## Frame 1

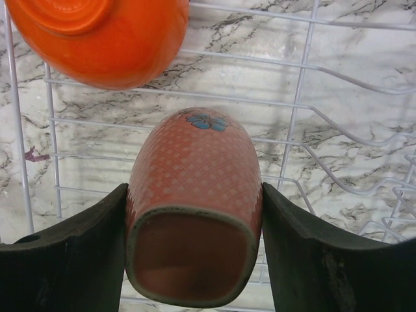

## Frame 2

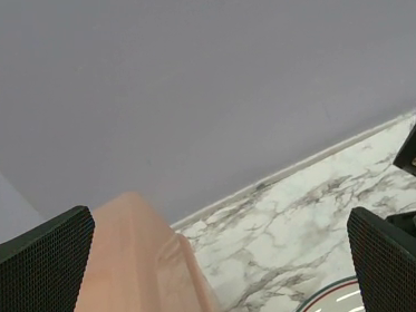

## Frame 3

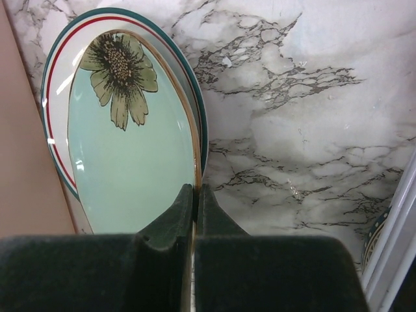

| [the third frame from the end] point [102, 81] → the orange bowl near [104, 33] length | 4 centimetres |
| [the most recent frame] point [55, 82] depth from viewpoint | 26 centimetres |
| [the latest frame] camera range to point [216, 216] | 9 centimetres |
